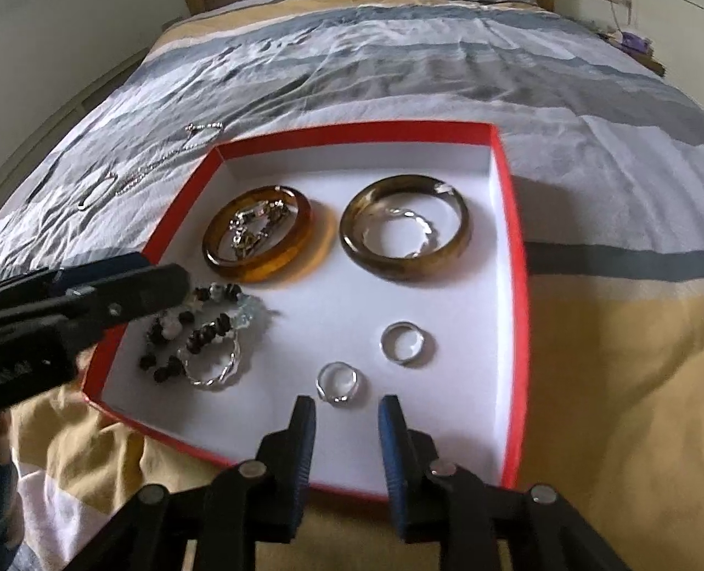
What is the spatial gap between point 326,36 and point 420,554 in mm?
804

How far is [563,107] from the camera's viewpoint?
252 millimetres

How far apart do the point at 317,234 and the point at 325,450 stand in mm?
124

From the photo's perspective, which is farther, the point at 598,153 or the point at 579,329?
the point at 598,153

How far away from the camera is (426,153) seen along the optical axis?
0.208m

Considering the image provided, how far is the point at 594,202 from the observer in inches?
6.98

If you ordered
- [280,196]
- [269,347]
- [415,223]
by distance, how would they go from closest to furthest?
[269,347], [415,223], [280,196]

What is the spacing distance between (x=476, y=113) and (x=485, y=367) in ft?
0.735

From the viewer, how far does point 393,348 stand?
0.154 metres

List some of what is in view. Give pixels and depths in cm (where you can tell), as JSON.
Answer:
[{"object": "red box", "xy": [516, 277], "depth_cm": 12.7}, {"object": "dark bead bracelet", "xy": [192, 341]}, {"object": "amber bangle", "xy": [296, 238]}, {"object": "twisted silver bangle", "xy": [212, 364]}, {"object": "brown bangle", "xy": [455, 244]}]

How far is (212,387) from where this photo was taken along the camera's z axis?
159 mm

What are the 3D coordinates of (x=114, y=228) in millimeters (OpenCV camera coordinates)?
(-223, -60, 259)

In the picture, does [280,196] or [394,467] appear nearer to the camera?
[394,467]

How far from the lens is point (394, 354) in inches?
5.97

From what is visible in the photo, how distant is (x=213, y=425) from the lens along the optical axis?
0.482ft

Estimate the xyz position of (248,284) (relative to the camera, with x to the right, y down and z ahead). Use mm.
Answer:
(-61, -1, 192)

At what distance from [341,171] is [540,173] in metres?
0.141

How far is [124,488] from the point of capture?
0.124 m
